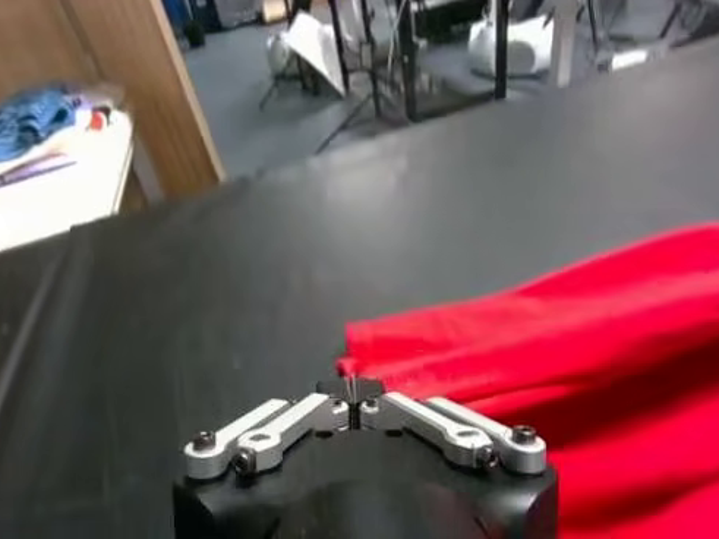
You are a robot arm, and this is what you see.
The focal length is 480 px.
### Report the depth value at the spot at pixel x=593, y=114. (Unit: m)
around 0.55 m

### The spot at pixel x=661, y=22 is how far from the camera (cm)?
around 301 cm

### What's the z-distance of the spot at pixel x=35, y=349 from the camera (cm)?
around 39 cm

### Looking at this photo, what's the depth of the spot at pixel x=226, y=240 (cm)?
around 47 cm

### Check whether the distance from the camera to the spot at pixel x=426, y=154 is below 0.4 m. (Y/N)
N

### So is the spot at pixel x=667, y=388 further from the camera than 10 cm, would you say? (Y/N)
Y

